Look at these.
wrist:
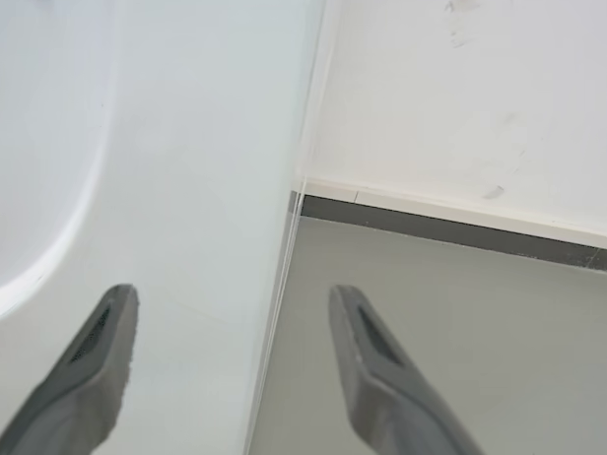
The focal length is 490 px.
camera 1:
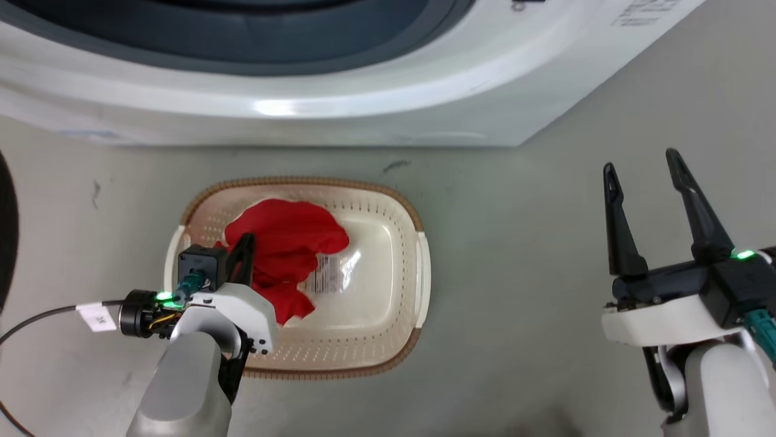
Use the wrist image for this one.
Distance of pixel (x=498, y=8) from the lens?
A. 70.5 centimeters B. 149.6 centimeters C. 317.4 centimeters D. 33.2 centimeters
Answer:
A
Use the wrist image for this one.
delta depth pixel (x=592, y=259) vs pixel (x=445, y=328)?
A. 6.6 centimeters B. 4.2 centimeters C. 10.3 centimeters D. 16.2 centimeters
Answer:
D
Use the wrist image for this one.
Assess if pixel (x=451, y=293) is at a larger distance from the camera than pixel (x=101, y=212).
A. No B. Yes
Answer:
B
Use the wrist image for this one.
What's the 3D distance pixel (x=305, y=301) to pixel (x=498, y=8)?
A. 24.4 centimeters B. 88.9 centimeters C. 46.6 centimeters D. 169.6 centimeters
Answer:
C
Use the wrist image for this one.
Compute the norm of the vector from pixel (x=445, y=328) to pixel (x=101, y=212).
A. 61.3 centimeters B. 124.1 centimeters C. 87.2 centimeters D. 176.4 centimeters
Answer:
A
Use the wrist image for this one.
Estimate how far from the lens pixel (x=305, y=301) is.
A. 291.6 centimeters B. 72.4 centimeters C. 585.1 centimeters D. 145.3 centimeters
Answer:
B
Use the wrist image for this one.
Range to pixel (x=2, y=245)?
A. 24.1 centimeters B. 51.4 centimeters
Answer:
A
